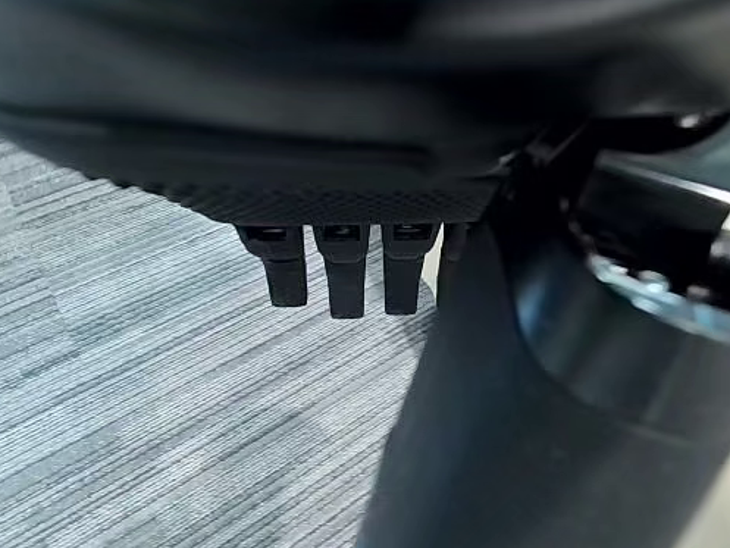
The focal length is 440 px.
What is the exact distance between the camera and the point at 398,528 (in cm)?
7.2

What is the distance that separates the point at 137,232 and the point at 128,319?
0.406ft

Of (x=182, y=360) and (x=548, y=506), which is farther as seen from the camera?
(x=182, y=360)

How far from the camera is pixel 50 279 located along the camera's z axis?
611mm

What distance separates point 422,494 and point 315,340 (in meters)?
0.581

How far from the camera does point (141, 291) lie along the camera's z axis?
0.621 meters

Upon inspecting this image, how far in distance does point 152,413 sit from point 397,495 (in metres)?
0.597

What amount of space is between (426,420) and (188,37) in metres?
0.057

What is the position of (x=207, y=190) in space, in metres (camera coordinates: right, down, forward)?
(-0.027, -0.014, 0.076)

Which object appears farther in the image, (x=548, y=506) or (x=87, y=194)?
(x=87, y=194)

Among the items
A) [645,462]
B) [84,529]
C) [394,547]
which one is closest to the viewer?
[645,462]

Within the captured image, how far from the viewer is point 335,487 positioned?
0.593 m

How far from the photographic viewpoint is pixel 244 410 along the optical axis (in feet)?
1.964

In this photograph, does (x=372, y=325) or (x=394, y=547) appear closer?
(x=394, y=547)

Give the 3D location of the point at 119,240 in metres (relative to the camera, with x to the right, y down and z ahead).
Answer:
(-0.344, -0.048, 0.636)

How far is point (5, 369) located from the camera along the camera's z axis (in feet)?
1.885

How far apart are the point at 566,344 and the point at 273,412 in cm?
59.9

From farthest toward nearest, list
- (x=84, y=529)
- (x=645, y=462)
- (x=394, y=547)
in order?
(x=84, y=529)
(x=394, y=547)
(x=645, y=462)

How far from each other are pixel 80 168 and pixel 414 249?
0.277 feet

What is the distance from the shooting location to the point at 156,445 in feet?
1.876

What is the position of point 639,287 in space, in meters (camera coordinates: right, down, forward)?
(0.030, 0.001, 0.048)

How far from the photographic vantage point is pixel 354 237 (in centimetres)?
11.9

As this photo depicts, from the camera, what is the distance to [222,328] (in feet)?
2.044
